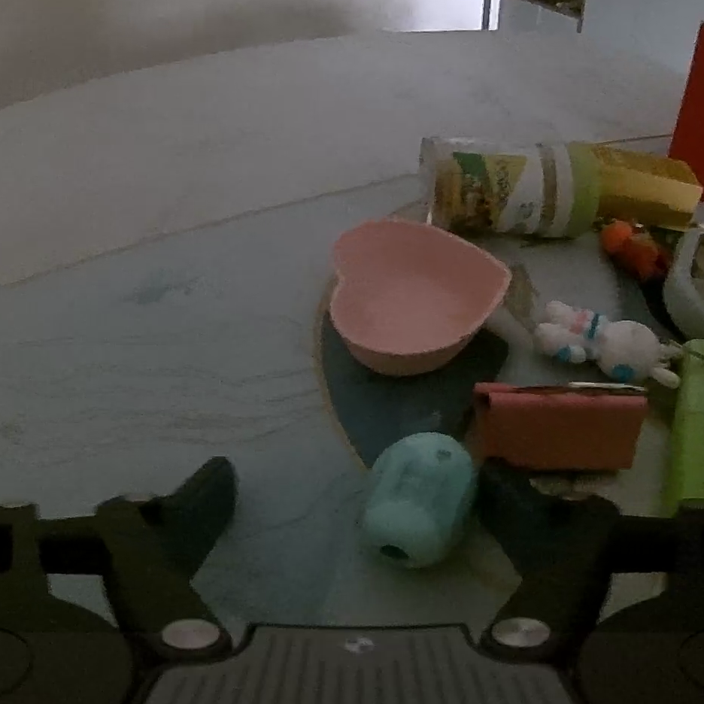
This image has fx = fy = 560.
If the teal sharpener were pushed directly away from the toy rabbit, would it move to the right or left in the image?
left
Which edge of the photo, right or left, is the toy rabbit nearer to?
right
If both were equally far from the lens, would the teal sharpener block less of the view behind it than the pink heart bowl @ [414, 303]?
yes
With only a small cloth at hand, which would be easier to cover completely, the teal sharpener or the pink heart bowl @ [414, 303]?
the teal sharpener
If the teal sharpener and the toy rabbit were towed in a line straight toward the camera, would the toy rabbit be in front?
no
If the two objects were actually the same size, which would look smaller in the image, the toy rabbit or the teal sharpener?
the toy rabbit
